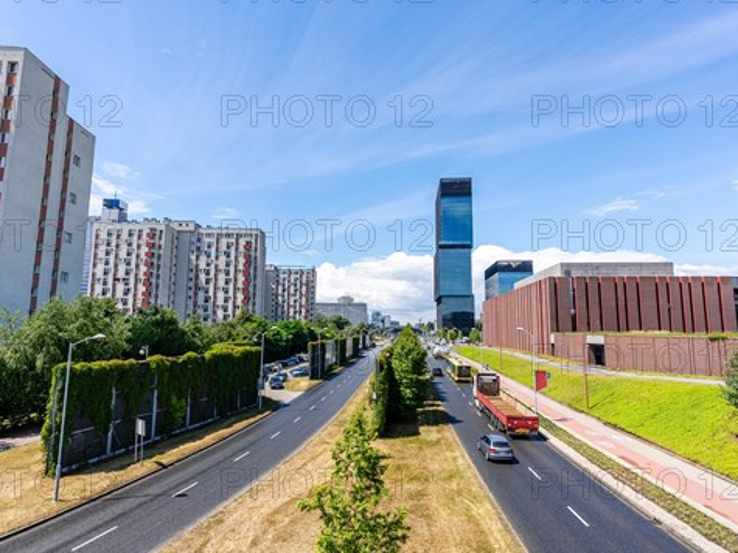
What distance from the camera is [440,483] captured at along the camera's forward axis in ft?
71.1

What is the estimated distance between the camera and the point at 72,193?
5972 cm

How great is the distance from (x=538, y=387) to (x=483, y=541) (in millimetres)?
28293

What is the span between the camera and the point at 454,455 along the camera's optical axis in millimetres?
26640

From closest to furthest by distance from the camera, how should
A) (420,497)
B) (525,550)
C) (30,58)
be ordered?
1. (525,550)
2. (420,497)
3. (30,58)

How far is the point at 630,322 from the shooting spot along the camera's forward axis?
7137 centimetres

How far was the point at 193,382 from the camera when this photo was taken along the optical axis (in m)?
34.6

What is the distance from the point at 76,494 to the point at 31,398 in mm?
17202

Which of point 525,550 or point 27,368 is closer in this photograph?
point 525,550

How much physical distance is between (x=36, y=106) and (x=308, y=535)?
63785 mm

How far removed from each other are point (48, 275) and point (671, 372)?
250 ft

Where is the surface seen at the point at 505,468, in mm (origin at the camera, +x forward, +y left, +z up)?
(24380, -8044, -11275)

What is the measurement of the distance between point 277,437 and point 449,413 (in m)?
16.8

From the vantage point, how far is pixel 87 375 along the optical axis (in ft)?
82.3

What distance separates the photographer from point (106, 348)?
123ft

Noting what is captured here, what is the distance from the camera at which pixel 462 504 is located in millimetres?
19032

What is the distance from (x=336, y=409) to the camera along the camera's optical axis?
1672 inches

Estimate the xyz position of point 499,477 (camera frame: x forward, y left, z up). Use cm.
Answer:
(2272, -716, -1102)

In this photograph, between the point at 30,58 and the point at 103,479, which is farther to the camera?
the point at 30,58

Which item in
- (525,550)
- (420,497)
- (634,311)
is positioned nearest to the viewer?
(525,550)

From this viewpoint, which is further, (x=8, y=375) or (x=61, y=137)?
(x=61, y=137)

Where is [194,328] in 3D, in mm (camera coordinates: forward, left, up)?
(66878, 27651, -8361)

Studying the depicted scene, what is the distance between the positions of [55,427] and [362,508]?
2053 centimetres
